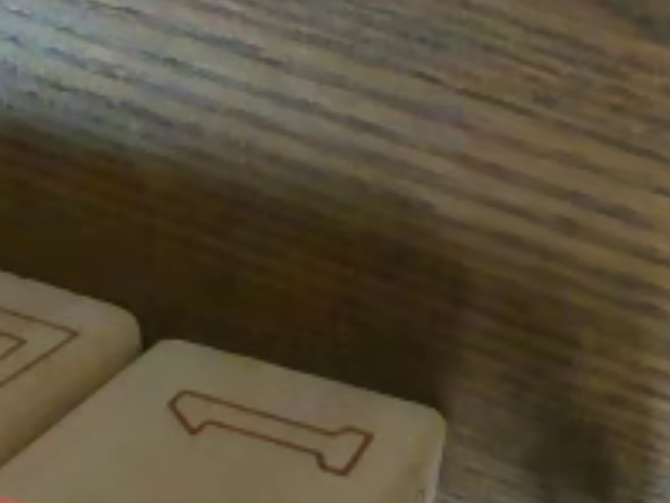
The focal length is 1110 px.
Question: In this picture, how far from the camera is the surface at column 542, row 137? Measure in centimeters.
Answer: 9.2 centimeters or so.

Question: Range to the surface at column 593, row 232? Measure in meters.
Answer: 0.093 meters from the camera.

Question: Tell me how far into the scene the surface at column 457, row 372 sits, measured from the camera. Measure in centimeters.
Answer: I'd estimate 10.2 centimeters.

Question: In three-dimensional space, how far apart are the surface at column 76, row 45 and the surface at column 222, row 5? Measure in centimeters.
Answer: About 1.5 centimeters.

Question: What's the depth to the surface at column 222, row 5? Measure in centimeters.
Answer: Looks like 9.8 centimeters.

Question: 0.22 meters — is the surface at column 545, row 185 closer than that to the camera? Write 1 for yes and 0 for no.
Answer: 1

